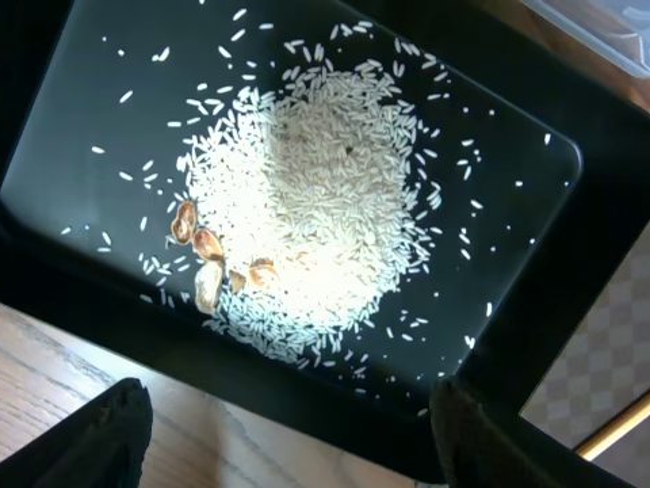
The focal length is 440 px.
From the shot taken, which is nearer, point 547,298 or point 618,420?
point 547,298

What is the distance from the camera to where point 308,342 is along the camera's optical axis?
0.228 metres

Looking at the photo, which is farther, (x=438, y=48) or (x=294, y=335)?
(x=294, y=335)

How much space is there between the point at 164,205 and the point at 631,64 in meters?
0.231

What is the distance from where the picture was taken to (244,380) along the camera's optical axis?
0.674 feet

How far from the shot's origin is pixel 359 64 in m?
0.202

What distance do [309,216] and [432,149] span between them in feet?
0.220

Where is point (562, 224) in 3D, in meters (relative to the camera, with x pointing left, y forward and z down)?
(-0.118, 0.230, -0.010)

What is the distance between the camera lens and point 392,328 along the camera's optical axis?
233 mm

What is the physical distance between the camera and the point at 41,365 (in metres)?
0.215

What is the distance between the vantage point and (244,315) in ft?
0.721

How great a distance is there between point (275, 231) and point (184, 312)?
62mm

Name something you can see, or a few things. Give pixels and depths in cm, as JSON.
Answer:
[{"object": "flat black tray", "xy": [29, 151], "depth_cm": 19.0}]

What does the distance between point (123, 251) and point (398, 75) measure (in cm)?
15.4

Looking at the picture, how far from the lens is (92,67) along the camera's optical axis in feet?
0.612

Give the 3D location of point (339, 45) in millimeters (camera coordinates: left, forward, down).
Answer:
(-6, 200, -90)

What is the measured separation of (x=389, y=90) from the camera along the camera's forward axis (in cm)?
20.7

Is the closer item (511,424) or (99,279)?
(511,424)
